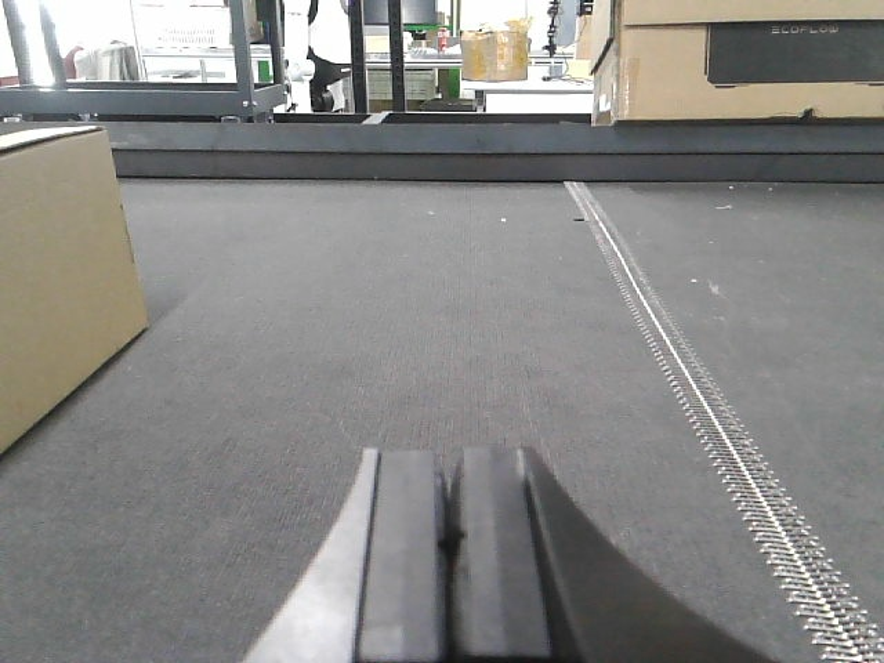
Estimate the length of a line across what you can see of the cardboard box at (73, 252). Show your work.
Actual span ≈ 16.8 cm
Opposite edges: (73, 129), (73, 388)
Span in pixels = 388 - 129 = 259 px
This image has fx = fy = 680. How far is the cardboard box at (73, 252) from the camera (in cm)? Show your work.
Distance = focal length × actual span / span in pixels = 680 × 16.8 / 259 = 44.1 cm
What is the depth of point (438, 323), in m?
0.537
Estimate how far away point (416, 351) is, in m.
0.491
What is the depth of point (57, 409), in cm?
41.9
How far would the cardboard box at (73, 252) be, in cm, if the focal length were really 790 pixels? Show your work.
Distance = focal length × actual span / span in pixels = 790 × 16.8 / 259 = 51.2 cm
